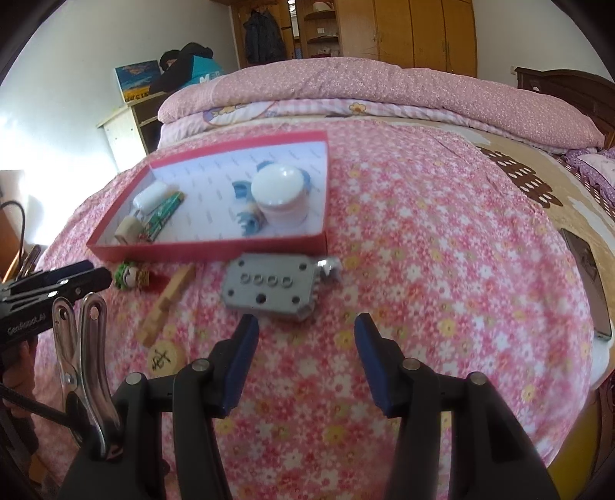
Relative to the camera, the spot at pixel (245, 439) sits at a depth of 10.8 cm.
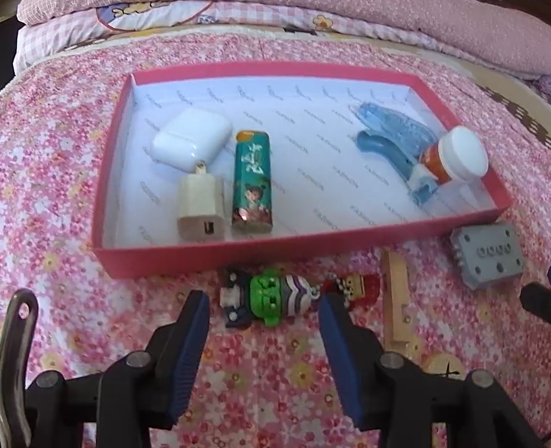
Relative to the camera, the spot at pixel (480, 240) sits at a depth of 17.9 cm.
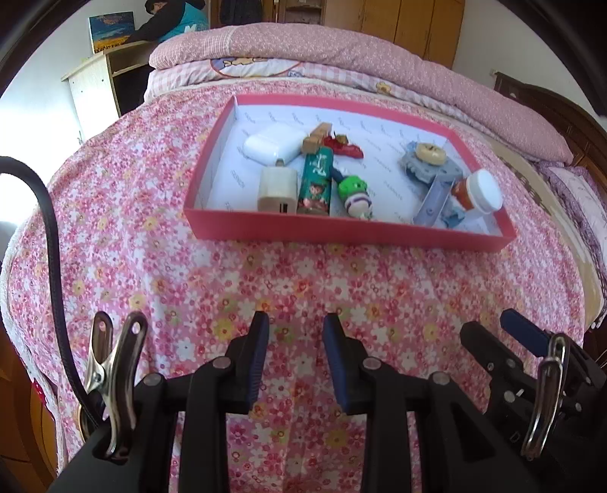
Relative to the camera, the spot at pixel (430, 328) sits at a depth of 13.3 cm.
